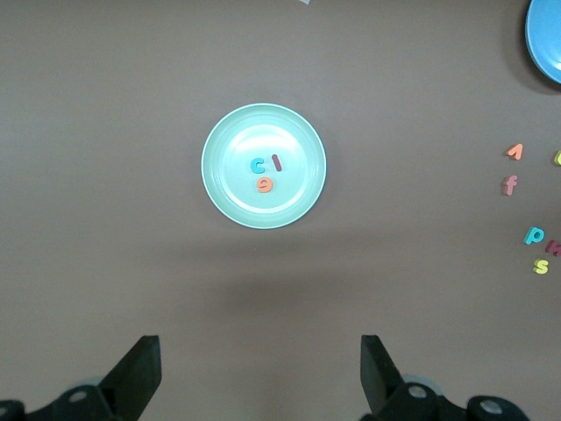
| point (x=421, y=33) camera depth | 536 mm |
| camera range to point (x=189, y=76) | 538 mm |
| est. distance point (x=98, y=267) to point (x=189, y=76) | 352 mm |
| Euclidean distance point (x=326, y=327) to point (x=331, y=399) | 138 mm |
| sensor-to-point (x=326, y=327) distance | 594 mm |
